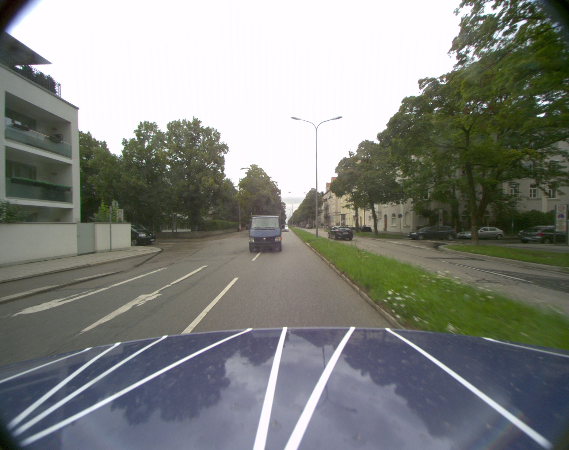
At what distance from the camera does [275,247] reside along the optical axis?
1100cm

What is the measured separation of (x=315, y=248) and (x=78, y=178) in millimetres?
16286

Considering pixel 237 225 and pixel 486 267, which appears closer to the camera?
pixel 486 267

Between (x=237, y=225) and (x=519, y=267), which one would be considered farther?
(x=237, y=225)

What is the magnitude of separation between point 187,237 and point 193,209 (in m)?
3.32

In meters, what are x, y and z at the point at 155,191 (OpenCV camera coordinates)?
(-14.00, -3.85, 21.58)

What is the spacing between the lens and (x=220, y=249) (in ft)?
48.0

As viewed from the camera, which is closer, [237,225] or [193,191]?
[193,191]

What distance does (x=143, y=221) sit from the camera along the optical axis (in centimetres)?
2420

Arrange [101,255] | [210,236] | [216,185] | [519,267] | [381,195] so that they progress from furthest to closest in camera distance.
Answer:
[210,236] → [381,195] → [216,185] → [101,255] → [519,267]

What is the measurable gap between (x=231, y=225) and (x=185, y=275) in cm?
3084

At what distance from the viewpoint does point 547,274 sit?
728 centimetres

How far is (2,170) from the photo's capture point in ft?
32.1

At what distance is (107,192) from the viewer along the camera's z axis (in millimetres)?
20563

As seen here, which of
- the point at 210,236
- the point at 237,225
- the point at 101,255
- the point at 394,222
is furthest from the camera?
the point at 237,225

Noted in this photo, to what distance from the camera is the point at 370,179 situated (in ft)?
77.0

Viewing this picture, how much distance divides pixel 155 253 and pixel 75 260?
3542mm

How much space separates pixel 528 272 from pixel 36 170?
25.5 meters

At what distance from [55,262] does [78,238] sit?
1.47m

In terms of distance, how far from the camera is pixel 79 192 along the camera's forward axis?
13.4m

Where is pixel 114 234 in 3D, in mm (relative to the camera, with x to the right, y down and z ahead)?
(-10429, 433, 12198)

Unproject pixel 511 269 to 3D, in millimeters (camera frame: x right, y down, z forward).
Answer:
(8900, 1672, 7875)

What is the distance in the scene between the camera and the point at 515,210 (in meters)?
28.1
